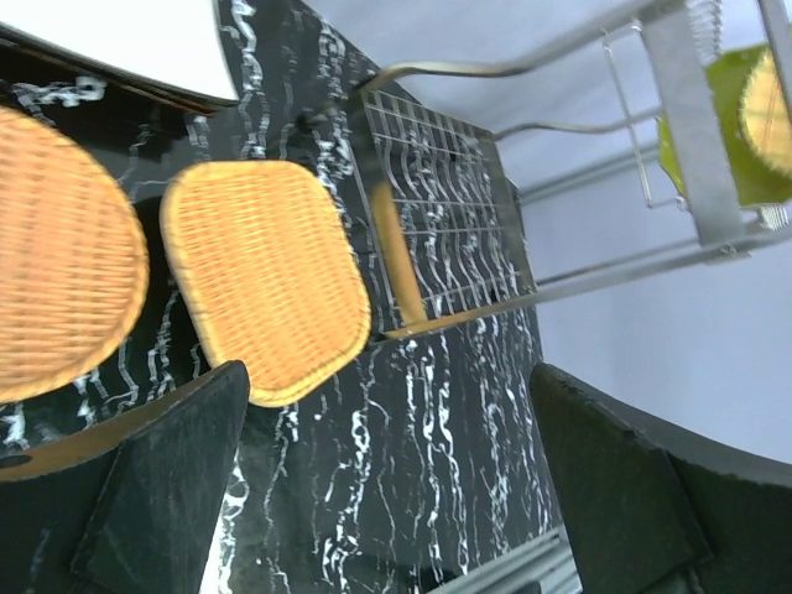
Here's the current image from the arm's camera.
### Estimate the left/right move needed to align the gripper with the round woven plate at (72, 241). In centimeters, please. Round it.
left by 21 cm

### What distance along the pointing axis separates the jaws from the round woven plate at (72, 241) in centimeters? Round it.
15 cm

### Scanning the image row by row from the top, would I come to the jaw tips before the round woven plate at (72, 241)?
no

